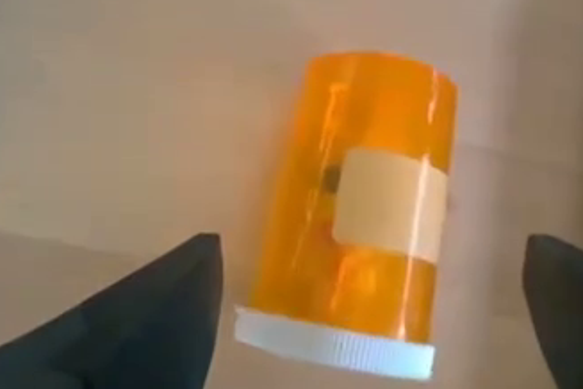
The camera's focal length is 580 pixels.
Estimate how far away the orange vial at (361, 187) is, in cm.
13.7
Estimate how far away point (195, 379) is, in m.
0.10
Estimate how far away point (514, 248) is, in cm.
17.9
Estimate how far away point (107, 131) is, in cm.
15.3
